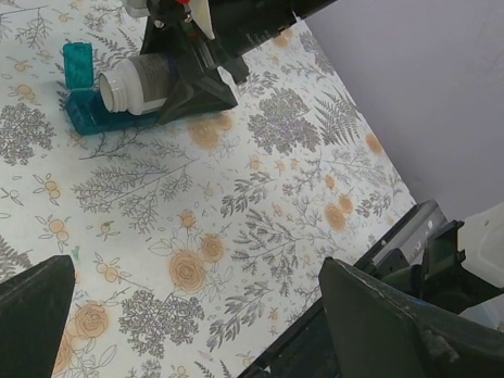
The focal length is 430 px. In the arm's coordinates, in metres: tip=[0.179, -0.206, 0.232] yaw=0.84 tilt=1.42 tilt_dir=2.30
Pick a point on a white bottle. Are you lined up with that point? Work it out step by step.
White bottle: at (136, 87)
Going straight down, the gripper lands at: (29, 361)
Error right in the picture ≈ 0.027 m
Error up in the picture ≈ 0.219 m
Picture right, in the arm's axes = (cos(yaw), sin(yaw)) = (cos(0.84), sin(0.84)) = (0.667, 0.745)
Picture up, in the arm's axes = (-sin(yaw), cos(yaw)) = (-0.745, 0.667)
Move = error right × picture right + error up × picture up = 0.027 × (0.667, 0.745) + 0.219 × (-0.745, 0.667) = (-0.145, 0.166) m
Goal = tip + move = (0.179, -0.206) + (-0.145, 0.166) = (0.034, -0.040) m
Length of the move = √((-0.145)² + 0.166²) = 0.220 m
Lined up (within 0.02 m)? 0.220 ≥ 0.02, so no
